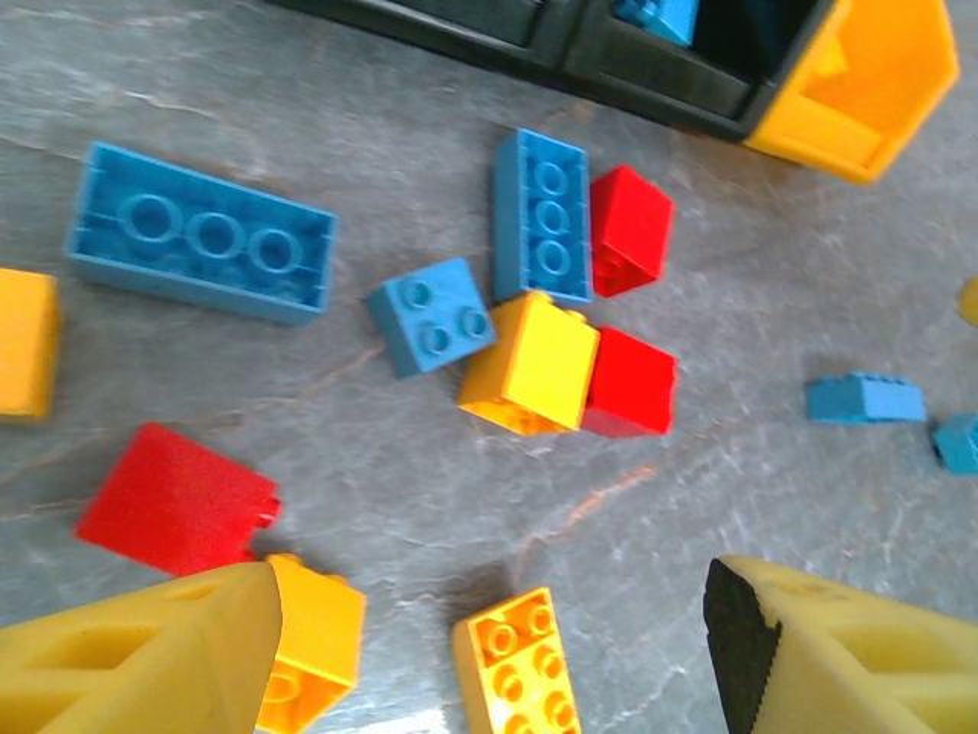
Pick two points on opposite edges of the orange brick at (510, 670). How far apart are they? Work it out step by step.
Real size ≈ 3.5 cm
Edge pixels: (459, 681), (564, 659)
Apparent size = √((564 − 459)² + (681 − 659)²) = 107 px
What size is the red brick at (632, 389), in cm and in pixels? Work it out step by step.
Real size ≈ 3.8 cm
Edge pixels: (624, 436), (641, 341)
Apparent size = √((641 − 624)² + (436 − 341)²) = 97 px
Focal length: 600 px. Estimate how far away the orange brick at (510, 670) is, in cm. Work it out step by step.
Distance = focal length × real size ÷ apparent size = 600 × 3.5 ÷ 107 = 19.6 cm
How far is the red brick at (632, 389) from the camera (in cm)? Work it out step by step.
Distance = focal length × real size ÷ apparent size = 600 × 3.8 ÷ 97 = 23.5 cm
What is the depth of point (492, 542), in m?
0.218
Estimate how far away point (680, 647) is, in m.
0.258
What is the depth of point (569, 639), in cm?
22.9
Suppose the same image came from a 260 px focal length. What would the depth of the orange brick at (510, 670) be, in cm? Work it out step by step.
Distance = focal length × real size ÷ apparent size = 260 × 3.5 ÷ 107 = 8.5 cm
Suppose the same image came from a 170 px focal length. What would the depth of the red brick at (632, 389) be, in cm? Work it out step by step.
Distance = focal length × real size ÷ apparent size = 170 × 3.8 ÷ 97 = 6.7 cm
